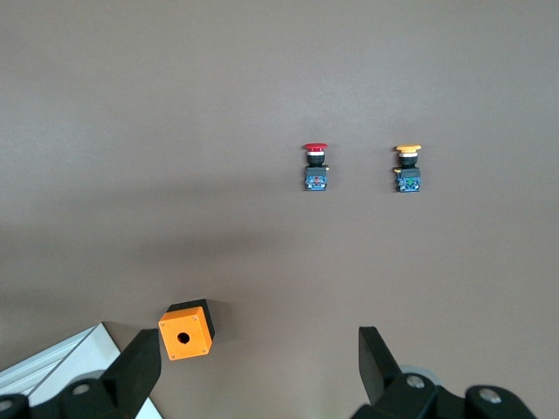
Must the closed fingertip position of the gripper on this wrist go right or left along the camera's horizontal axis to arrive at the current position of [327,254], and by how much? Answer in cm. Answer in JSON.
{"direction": "right", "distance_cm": 9.5}

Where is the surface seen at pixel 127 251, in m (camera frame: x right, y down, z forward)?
(-0.285, 0.075, 0.620)

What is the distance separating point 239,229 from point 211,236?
0.173 feet

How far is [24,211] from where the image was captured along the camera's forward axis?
609 mm

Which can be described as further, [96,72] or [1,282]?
[1,282]

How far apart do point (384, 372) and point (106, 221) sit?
610mm

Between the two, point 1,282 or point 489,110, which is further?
point 1,282

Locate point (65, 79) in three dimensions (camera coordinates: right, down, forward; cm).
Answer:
(-36.2, -22.0, 56.2)

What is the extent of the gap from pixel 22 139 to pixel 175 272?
35.3cm

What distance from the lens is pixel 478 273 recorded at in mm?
619

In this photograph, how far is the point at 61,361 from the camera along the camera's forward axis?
1.730 feet

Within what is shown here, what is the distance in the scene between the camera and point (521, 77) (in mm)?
547

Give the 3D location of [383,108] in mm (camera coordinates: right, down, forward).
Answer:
(169, -171, 562)

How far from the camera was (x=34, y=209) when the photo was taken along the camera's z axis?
60.8 cm

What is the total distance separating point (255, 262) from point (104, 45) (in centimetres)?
44.5

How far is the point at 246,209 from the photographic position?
60.1 cm

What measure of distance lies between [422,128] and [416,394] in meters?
0.545

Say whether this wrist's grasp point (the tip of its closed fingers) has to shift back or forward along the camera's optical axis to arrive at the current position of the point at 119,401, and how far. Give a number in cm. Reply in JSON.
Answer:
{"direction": "back", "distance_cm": 5.0}

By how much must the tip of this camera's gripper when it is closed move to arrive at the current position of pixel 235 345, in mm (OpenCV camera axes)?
(-79, 202, 493)

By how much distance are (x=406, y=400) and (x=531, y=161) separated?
635 millimetres

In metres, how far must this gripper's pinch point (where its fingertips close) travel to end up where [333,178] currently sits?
0.451

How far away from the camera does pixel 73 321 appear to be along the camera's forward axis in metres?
0.650

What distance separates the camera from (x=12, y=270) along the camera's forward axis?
63.1 centimetres

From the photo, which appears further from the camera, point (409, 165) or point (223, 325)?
point (223, 325)

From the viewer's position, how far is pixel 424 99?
55.7 cm
